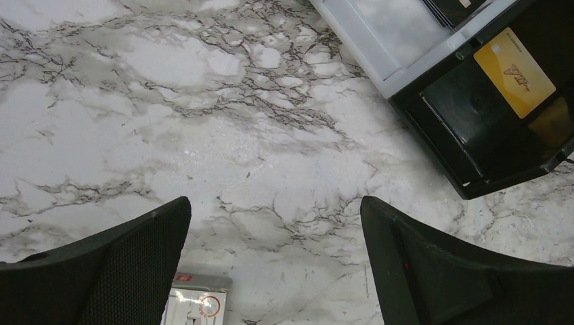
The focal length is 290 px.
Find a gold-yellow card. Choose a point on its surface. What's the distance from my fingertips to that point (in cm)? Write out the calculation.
Where the fingertips would meet: at (275, 202), depth ≈ 14.9 cm
Gold-yellow card: at (513, 70), depth ≈ 30.7 cm
Forward = object depth − fingertip depth = 30.7 − 14.9 = 15.8 cm
Right of the fingertips ≈ 24.4 cm
Down from the fingertips ≈ -12.0 cm
Total distance = √(forward² + right² + down²) = √(15.8² + 24.4² + (-12.0)²) = 31.4 cm
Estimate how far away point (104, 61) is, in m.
0.277
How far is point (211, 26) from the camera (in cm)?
28.7
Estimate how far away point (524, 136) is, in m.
0.282
